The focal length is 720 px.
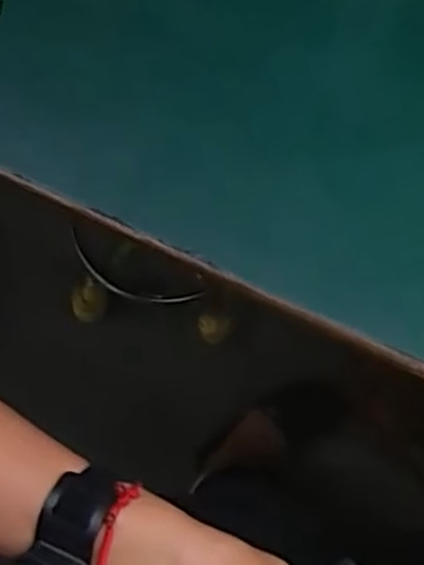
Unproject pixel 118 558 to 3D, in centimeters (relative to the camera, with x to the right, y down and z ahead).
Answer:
(-5.1, 15.0, 40.3)

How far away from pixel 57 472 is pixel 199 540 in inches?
3.54

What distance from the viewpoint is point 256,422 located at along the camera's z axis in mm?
1089

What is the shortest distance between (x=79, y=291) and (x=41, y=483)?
2.355 ft

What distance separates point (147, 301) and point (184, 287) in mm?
66

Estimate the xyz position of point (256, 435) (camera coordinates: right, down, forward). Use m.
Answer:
(0.065, 0.226, 1.092)

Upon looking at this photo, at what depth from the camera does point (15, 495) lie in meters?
0.416

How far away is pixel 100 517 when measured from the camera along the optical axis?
1.344 ft

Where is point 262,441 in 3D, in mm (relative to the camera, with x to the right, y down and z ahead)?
(75, 233, 1088)

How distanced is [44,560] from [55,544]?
1.0 cm

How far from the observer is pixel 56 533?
409 millimetres

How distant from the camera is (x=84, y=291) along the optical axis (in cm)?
111.8

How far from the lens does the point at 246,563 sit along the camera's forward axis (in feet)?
1.312

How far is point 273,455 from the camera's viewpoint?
1.086m

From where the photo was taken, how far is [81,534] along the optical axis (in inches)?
15.98

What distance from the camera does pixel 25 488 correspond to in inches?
16.43
